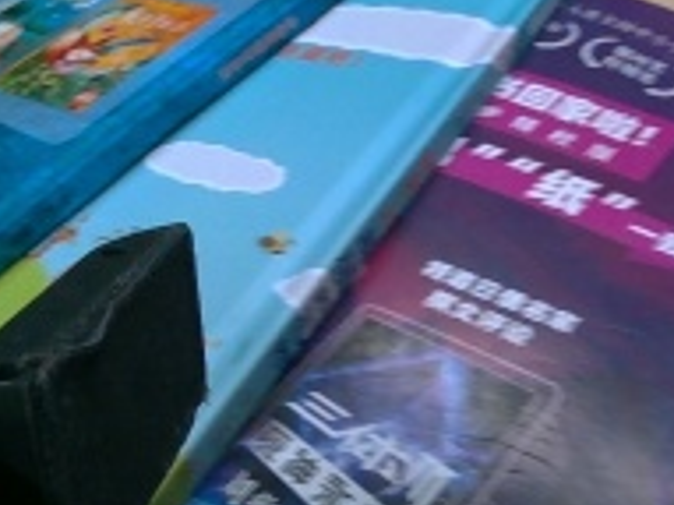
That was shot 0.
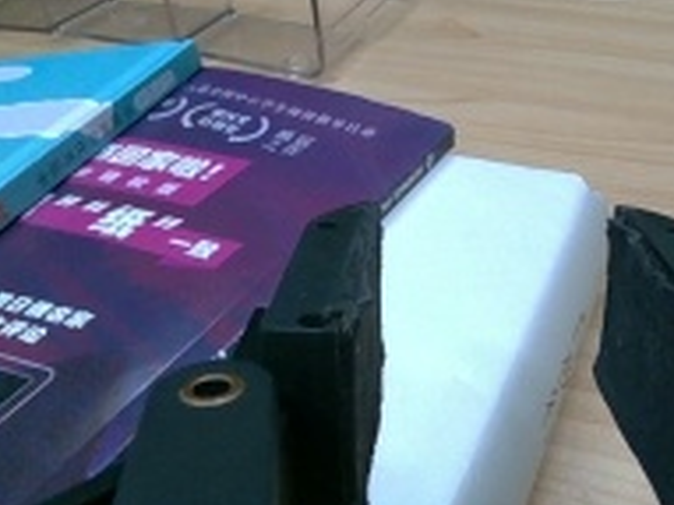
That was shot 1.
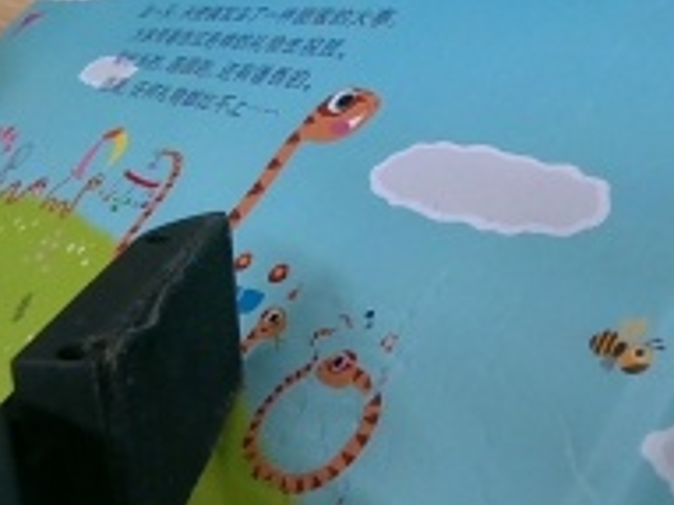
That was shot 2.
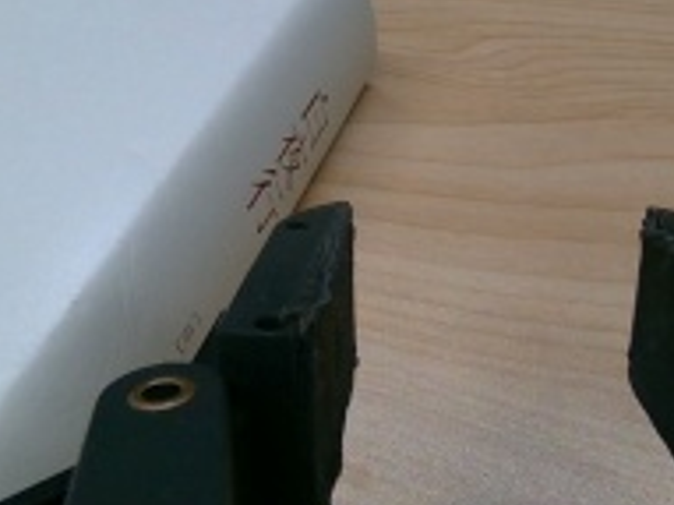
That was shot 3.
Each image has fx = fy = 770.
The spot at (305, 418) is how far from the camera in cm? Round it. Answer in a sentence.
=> It's about 7 cm away.
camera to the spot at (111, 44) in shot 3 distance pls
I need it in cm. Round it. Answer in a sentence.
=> The spot at (111, 44) in shot 3 sits about 16 cm away.
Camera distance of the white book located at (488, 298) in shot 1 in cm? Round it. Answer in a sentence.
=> It's 17 cm away.
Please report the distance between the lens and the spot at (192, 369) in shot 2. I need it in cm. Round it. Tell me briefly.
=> 9 cm, roughly.
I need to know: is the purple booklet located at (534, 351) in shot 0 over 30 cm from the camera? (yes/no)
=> No
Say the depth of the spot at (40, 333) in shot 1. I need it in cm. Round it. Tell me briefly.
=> Approximately 17 cm.
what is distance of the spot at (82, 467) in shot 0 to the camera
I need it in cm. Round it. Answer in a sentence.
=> It's about 7 cm away.
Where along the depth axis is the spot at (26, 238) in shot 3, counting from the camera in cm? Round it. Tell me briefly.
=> Somewhere near 13 cm.
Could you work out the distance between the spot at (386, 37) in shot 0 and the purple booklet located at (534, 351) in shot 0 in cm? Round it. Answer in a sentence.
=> My estimate is 10 cm.
